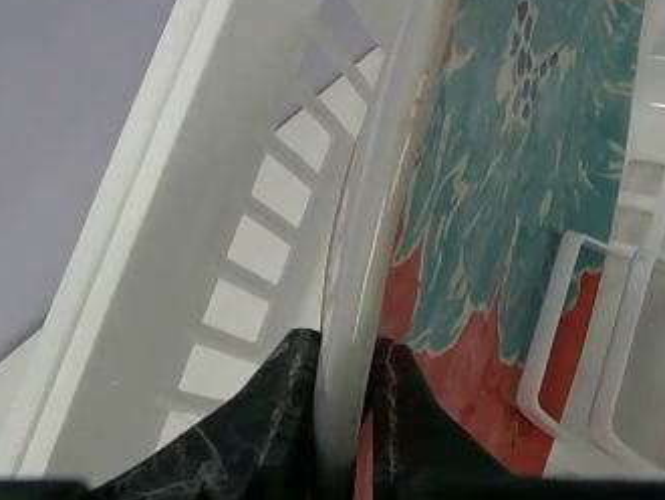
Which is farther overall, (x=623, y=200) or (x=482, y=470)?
(x=623, y=200)

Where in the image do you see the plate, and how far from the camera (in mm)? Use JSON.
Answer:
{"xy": [512, 164], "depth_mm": 188}

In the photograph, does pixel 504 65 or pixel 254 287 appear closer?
pixel 504 65

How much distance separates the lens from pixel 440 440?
0.302ft

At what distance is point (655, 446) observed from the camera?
0.257 m

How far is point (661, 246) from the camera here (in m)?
0.279

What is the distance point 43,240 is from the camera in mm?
337

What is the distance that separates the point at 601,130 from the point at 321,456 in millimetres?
181

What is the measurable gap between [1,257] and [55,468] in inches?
6.28

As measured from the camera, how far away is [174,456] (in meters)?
0.089

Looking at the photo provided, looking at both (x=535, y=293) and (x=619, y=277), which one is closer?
(x=535, y=293)

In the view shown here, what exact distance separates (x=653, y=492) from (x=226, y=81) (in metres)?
0.199

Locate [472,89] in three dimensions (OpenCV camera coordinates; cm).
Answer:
(2.7, -3.1, 15.2)

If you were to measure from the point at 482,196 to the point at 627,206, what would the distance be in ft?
0.434

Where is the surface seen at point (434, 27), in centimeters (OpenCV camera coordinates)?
(1.3, -2.8, 10.1)

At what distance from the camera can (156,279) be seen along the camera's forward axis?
211 mm

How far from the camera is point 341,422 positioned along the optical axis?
9.9 cm

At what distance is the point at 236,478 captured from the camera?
0.081 metres
